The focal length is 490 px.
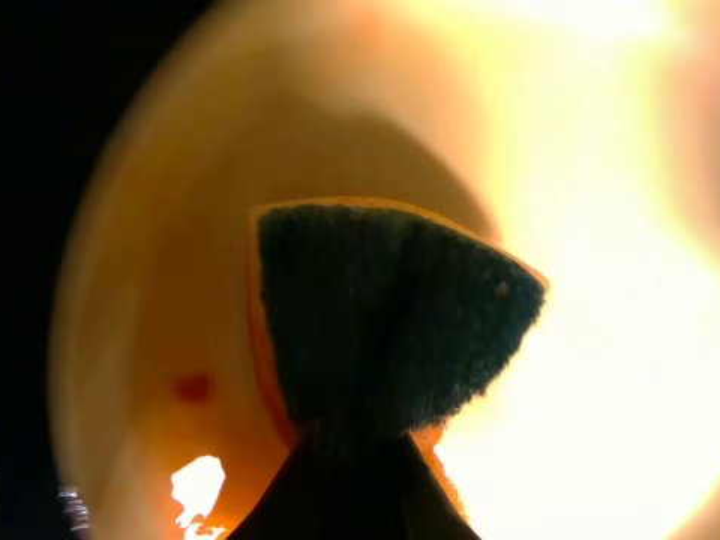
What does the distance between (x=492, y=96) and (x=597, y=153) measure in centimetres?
3.1

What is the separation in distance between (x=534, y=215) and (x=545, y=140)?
18 mm

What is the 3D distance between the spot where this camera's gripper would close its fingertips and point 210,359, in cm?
3.2

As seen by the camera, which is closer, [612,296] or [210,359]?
[210,359]

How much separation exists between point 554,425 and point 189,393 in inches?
3.56

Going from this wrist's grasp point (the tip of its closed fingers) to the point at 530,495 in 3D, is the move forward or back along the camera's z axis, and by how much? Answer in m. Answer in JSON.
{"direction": "forward", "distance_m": 0.031}

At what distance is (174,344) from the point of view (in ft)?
0.316

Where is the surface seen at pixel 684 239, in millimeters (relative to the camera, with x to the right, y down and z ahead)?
(84, -8, 126)

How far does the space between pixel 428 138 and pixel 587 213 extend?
45 mm

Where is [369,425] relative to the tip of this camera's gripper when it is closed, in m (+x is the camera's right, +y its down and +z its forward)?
(0.004, -0.005, -0.003)

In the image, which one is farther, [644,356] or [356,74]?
[644,356]

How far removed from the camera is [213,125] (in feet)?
0.316

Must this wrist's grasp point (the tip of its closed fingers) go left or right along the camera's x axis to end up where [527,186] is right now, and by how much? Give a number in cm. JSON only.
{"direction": "right", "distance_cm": 4.2}

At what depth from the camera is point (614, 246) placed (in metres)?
0.123

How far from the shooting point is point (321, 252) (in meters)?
0.092

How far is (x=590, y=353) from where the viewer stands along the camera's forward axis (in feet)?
0.413

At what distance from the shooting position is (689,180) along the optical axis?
122mm

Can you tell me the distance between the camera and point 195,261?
0.317ft

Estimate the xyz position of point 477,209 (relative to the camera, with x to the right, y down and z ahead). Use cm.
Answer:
(2.8, -1.4, 11.5)

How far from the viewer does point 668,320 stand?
0.423 ft

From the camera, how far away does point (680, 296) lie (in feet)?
0.421

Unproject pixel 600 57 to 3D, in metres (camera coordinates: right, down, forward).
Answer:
(0.055, -0.049, 0.112)

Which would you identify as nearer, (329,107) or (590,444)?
(329,107)

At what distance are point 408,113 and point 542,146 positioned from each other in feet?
0.111
